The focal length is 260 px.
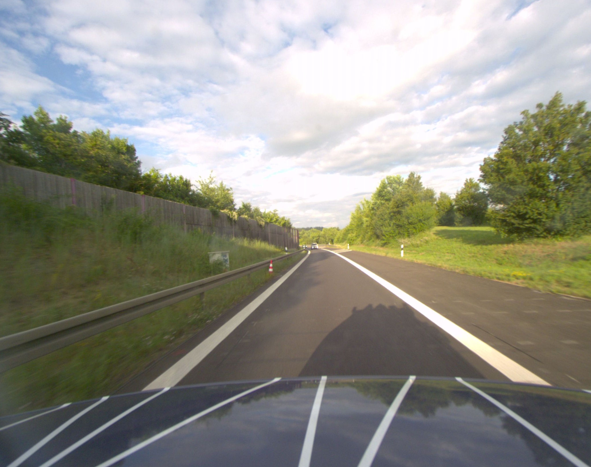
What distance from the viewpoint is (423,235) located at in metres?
28.9

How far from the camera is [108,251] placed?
10.2 meters

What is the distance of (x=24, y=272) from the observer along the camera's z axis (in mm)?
6752

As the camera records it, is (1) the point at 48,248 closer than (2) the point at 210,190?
Yes

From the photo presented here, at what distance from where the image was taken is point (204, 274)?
1233cm

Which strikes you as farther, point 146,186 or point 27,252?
point 146,186

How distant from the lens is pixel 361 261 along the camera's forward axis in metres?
20.1

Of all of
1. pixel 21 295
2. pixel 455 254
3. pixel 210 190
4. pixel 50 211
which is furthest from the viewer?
pixel 210 190

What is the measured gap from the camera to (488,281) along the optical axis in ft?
27.7

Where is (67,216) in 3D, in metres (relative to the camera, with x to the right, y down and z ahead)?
(-8.54, -0.61, 11.17)

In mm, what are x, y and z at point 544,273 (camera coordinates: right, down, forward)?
(9980, 1566, 9222)

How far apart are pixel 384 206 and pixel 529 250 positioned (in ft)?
92.3

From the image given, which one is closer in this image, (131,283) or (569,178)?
(131,283)

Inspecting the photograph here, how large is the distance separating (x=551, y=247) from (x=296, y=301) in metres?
13.8

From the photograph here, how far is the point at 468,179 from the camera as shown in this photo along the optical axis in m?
40.2

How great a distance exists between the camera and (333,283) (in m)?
10.2

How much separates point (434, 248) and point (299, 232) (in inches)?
1719

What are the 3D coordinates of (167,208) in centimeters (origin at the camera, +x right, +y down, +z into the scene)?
(-860, -165, 1944)

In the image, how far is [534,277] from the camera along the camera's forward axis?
8.54 metres

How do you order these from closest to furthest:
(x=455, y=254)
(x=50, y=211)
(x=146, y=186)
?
1. (x=50, y=211)
2. (x=455, y=254)
3. (x=146, y=186)

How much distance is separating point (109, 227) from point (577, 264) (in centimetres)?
1976

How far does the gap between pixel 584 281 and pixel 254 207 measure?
43926mm

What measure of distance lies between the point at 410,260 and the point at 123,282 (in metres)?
15.8
